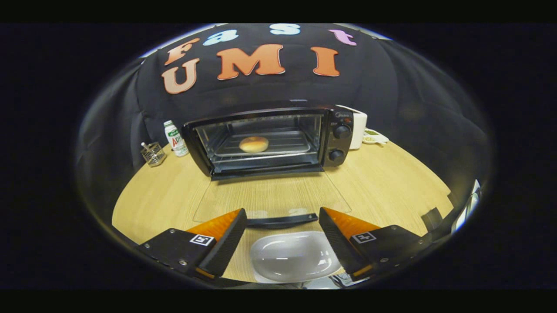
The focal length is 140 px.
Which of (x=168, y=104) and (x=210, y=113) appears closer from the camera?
(x=210, y=113)

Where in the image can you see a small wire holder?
(153, 154)

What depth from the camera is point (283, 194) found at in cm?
31.0

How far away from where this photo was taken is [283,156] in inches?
13.08

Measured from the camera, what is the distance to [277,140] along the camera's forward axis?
40.7 cm

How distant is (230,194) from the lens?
1.039 ft

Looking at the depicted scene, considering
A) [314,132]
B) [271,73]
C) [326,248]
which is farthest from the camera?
[271,73]

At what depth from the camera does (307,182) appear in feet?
1.115

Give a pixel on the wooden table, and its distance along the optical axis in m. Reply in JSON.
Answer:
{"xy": [165, 195], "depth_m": 0.306}

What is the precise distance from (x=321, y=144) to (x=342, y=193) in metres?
0.137

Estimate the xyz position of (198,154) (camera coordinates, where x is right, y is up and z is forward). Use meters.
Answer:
(-0.191, 0.022, 0.290)

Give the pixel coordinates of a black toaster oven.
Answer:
(270,141)

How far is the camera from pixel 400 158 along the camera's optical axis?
0.402 metres

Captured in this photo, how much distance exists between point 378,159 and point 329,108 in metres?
0.308

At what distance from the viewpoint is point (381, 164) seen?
378 millimetres

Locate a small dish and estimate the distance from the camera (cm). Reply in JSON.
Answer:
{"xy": [374, 137], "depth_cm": 54.8}

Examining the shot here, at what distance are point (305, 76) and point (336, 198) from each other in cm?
74.3

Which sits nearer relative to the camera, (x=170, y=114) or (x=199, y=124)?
(x=199, y=124)

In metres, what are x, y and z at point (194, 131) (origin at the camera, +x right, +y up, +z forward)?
(-0.182, 0.075, 0.251)

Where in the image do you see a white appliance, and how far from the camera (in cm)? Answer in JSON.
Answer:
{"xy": [359, 128], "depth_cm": 40.1}

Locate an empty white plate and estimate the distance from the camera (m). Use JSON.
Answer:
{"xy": [294, 256], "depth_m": 0.175}

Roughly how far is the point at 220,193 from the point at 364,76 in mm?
1028

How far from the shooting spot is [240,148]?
360 mm
